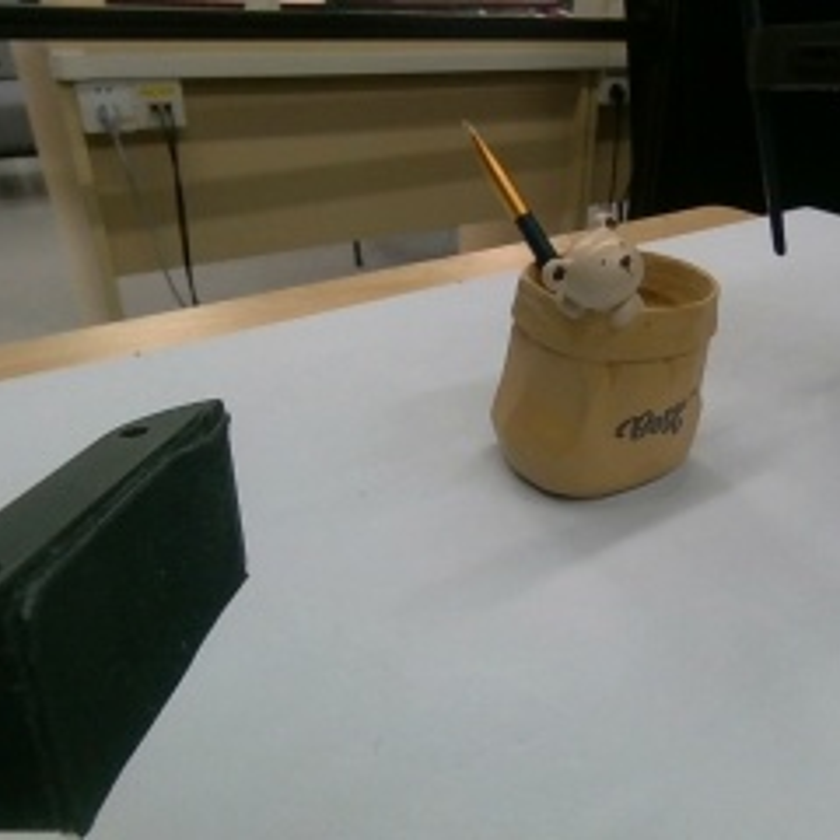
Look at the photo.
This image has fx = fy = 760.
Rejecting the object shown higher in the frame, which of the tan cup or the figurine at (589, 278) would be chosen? the tan cup
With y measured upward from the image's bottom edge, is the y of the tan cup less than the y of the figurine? yes
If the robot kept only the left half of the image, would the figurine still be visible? no
